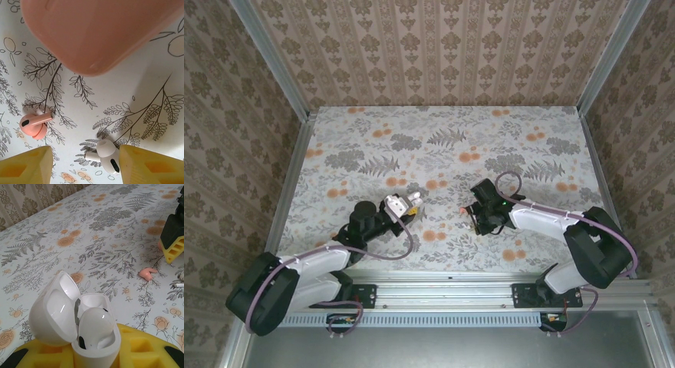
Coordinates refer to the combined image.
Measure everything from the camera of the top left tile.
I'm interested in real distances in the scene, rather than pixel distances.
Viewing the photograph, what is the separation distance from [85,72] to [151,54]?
2.9 cm

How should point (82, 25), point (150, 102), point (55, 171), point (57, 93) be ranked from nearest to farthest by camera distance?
point (82, 25)
point (150, 102)
point (57, 93)
point (55, 171)

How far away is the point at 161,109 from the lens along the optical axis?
0.262 feet

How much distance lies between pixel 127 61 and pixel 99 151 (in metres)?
0.066

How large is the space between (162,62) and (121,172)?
2.52 inches

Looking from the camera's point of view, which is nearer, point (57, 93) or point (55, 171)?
point (57, 93)

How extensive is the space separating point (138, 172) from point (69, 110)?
5.7 cm

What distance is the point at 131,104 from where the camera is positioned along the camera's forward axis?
8.5 cm

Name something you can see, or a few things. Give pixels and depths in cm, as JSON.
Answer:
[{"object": "white earbud", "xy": [107, 154], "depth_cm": 10.5}, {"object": "closed coral-pink case", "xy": [103, 28], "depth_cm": 5.8}, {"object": "pink earbud", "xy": [34, 124], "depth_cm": 11.0}]

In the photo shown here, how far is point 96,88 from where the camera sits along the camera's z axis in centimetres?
8.7

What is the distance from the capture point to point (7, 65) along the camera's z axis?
0.338 ft

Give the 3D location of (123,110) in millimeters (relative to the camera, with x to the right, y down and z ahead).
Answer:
(18, 10, 89)

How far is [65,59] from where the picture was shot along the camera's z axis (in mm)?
66

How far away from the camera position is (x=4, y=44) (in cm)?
9.4

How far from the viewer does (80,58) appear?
0.064m

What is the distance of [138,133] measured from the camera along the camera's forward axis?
94 millimetres

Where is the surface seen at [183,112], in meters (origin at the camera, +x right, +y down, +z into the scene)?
(0.043, 0.010, 0.076)

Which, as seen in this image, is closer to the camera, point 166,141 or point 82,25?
point 82,25
